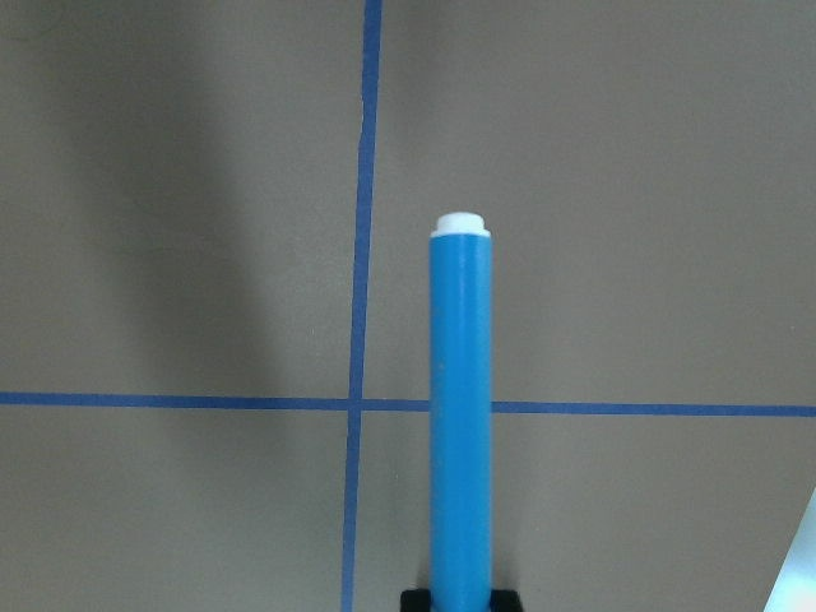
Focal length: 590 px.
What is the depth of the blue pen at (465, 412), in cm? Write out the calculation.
Physical size: about 1.4 cm
Endpoints: (431, 412), (490, 412)
Apparent size = 490 - 431 = 59 px
Distance from the camera = focal length * physical size / apparent size = 590 * 1.4 / 59 = 14.0 cm
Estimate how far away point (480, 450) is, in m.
0.141
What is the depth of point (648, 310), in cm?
42.9
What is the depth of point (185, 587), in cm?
50.0
